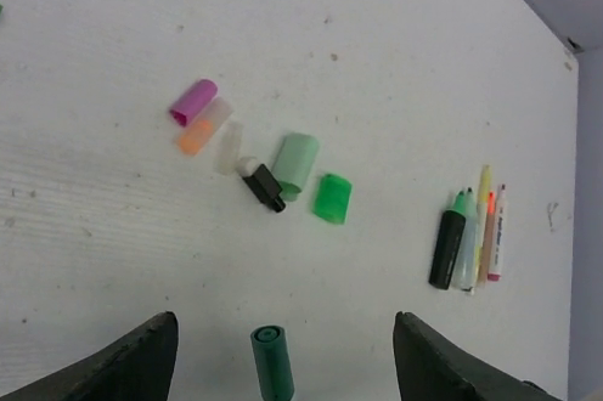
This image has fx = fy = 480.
Does the pink cap located at (201, 94) appear on the left or right relative to the tool tip?
Left.
From the fingertips, how far forward (along the gripper axis) is the pink cap located at (201, 94)?
Around 16.3 cm.
In this image, how far are the gripper's fingertips from the bright green cap located at (268, 339)?
Around 2.0 cm.
